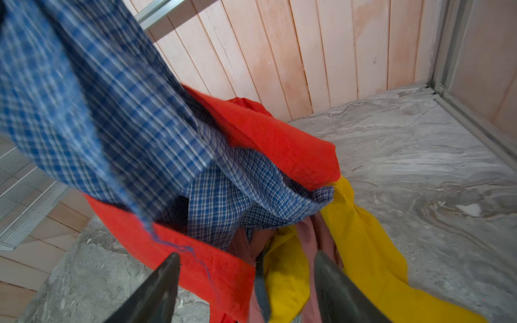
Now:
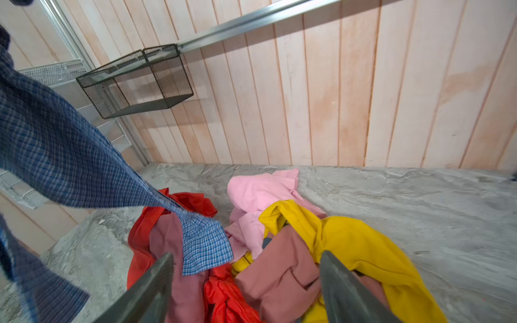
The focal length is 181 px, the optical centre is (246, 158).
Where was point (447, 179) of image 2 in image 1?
[376, 103]
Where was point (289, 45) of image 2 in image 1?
[212, 17]
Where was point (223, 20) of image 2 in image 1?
[141, 7]
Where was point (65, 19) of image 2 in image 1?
out of view
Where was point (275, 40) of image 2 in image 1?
[198, 16]
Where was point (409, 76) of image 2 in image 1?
[324, 19]
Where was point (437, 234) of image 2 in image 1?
[368, 150]
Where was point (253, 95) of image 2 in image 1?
[197, 77]
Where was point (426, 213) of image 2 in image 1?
[361, 136]
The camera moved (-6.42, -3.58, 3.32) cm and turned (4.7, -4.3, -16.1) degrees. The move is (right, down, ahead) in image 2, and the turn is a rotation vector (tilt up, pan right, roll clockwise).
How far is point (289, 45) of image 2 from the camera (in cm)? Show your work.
Match in image 1: (212, 17)
Lens distortion: small, but non-square pixels can throw off triangulation
Depth by eye: about 42.9 cm
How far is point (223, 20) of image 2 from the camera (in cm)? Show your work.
Match in image 1: (141, 7)
Lens distortion: small, but non-square pixels can throw off triangulation
Depth by eye: about 45.3 cm
